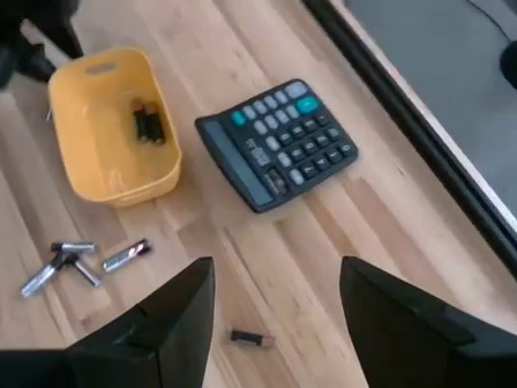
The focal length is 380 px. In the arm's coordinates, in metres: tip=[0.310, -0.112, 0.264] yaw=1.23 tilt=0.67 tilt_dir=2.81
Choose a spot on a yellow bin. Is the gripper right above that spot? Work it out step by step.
Yellow bin: at (122, 171)
Going straight down, the gripper lands at: (259, 314)
Error right in the picture ~ -0.147 m
Error up in the picture ~ 0.149 m
Picture right, in the arm's axes = (cos(yaw), sin(yaw)) = (cos(1.23), sin(1.23)) = (0.334, 0.942)
Picture up, in the arm's axes = (-sin(yaw), cos(yaw)) = (-0.942, 0.334)
Move = error right * picture right + error up * picture up = -0.147 * (0.334, 0.942) + 0.149 * (-0.942, 0.334) = (-0.189, -0.089) m
Target = tip + move = (0.310, -0.112) + (-0.189, -0.089) = (0.121, -0.201) m
Distance to move = sqrt((-0.189)**2 + (-0.089)**2) = 0.209 m
Lined up (within 0.02 m)? 0.209 >= 0.02, so no
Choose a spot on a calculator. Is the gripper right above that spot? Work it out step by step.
Calculator: at (279, 144)
Going straight down, the gripper lands at: (259, 314)
Error right in the picture ~ 0.023 m
Error up in the picture ~ 0.169 m
Picture right, in the arm's axes = (cos(yaw), sin(yaw)) = (cos(1.23), sin(1.23)) = (0.334, 0.942)
Picture up, in the arm's axes = (-sin(yaw), cos(yaw)) = (-0.942, 0.334)
Move = error right * picture right + error up * picture up = 0.023 * (0.334, 0.942) + 0.169 * (-0.942, 0.334) = (-0.152, 0.078) m
Target = tip + move = (0.310, -0.112) + (-0.152, 0.078) = (0.158, -0.034) m
Distance to move = sqrt((-0.152)**2 + 0.078**2) = 0.171 m
Lined up (within 0.02 m)? 0.171 >= 0.02, so no
